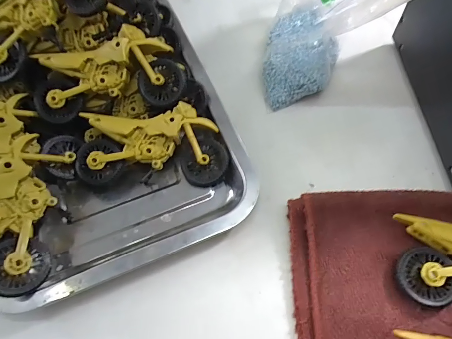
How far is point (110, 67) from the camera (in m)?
0.24
